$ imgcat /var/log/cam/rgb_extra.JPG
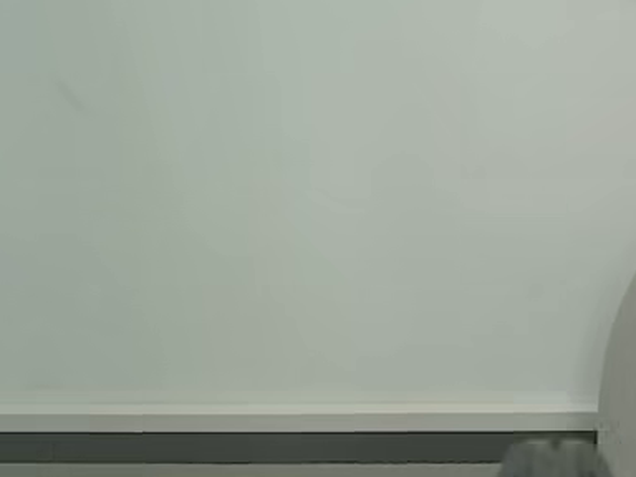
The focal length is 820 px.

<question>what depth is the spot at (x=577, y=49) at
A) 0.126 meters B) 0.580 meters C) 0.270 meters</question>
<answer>B</answer>
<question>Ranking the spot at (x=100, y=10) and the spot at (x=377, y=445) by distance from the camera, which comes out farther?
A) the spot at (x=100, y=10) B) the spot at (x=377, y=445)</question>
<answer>B</answer>
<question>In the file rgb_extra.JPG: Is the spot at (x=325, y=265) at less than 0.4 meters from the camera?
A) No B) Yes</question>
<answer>A</answer>
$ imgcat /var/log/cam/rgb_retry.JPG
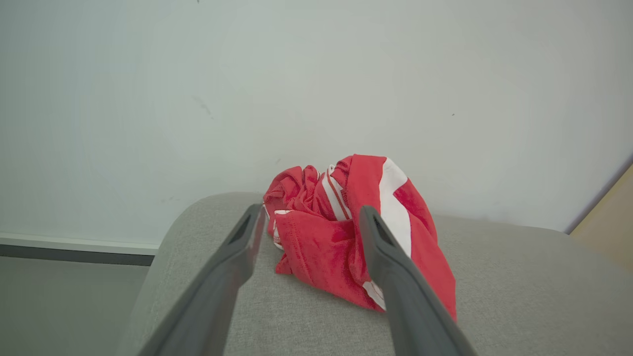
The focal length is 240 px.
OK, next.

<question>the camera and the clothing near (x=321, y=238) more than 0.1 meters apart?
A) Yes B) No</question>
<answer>A</answer>
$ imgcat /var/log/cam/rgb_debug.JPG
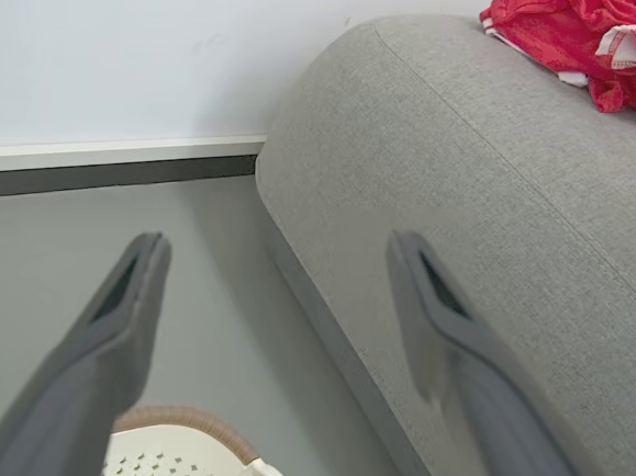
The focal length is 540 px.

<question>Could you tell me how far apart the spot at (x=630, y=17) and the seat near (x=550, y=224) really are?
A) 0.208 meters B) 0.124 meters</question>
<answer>A</answer>
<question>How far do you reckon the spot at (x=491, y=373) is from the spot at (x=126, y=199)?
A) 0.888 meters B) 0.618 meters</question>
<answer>B</answer>
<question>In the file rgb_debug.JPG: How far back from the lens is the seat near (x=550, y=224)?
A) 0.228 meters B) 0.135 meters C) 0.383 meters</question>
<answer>C</answer>
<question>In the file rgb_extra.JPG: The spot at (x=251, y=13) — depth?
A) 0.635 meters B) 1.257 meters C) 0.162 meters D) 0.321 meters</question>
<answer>A</answer>
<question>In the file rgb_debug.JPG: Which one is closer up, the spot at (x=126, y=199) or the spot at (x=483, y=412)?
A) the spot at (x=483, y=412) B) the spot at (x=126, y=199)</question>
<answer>A</answer>
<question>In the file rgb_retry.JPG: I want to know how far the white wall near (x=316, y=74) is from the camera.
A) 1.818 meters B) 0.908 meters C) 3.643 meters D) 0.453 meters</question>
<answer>D</answer>
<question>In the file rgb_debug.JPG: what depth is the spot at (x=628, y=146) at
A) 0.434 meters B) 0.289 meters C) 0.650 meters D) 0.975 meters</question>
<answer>A</answer>
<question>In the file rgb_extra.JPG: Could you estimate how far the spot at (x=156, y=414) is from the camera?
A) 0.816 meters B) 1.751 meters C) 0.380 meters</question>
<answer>A</answer>
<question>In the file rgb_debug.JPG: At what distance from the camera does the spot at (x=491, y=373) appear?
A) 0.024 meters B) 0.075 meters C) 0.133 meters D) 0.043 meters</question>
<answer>B</answer>
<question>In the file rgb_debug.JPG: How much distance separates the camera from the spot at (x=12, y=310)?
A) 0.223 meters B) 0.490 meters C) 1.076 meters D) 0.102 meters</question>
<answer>B</answer>
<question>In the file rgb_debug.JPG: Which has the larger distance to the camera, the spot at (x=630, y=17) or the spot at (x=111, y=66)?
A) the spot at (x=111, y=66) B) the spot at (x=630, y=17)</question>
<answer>A</answer>
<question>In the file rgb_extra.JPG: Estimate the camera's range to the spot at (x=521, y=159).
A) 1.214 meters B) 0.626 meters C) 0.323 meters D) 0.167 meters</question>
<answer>B</answer>
